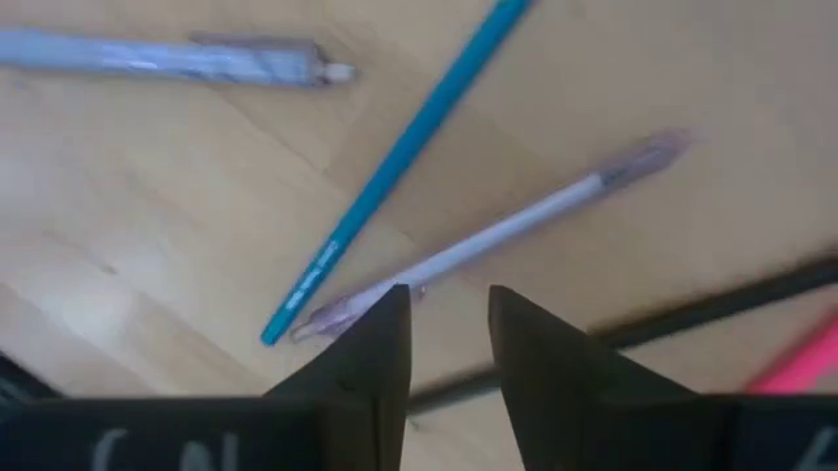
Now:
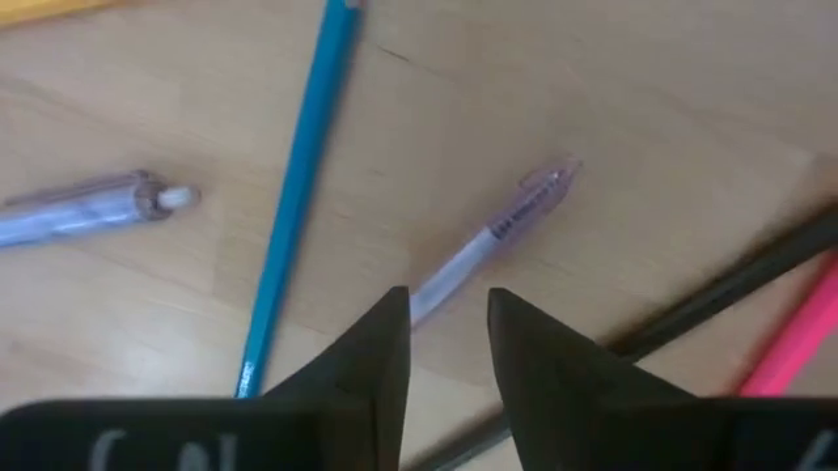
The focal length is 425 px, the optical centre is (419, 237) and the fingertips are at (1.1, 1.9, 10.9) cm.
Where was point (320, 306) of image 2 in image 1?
[413, 213]
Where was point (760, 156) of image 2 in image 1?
out of view
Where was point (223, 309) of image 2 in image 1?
[329, 189]
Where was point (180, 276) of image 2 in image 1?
[304, 147]
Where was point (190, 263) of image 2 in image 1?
[316, 138]
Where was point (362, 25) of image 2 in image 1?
out of view
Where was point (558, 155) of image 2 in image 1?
[672, 130]
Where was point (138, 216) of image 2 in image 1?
[303, 79]
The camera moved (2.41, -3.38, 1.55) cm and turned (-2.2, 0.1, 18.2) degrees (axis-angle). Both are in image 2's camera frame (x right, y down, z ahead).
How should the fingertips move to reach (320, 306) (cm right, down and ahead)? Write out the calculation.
In image 1: (413, 213)
Lens distortion: small
Corrected for the turn = (413, 213) rotated by (2.2, -0.1, -18.2) degrees = (402, 200)
Disparity in y = 200 − 306 = -106 px
Pixels from centre = 200 − 237 = -37 px
Depth = (focal length × move down − pixels from centre × move ahead) / disparity = (425 × (-3.38) − (-37) × 1.55) / (-106) = (-1436.5 − (-57.35)) / (-106) = -1379.15 / (-106) = 13.0 cm
Right of the camera = (x − centre x) × depth / focal length = (320 − 419) × 13.0 / 425 = -3.0 cm
Down from the camera = (y − centre y) × depth / focal length = (306 − 237) × 13.0 / 425 = 2.1 cm
Offset = (right, down, depth) − fingertips = (-3.0, 2.1, 13.0) − (1.1, 1.9, 10.9) = (-4.1, 0.2, 2.1) cm
Between the fingers? no
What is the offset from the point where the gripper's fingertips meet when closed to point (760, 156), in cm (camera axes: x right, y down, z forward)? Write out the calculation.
In image 1: out of view, so can't triangulate
Depth ≈ 9.3 cm
Right of the camera = (x − centre x) × depth / focal length = (760 − 419) × 9.3 / 425 = 7.5 cm
Down from the camera = (y − centre y) × depth / focal length = (156 − 237) × 9.3 / 425 = -1.8 cm
Offset = (right, down, depth) − fingertips = (7.5, -1.8, 9.3) − (1.1, 1.9, 10.9) = (6.4, -3.7, -1.6) cm
Between the fingers? no
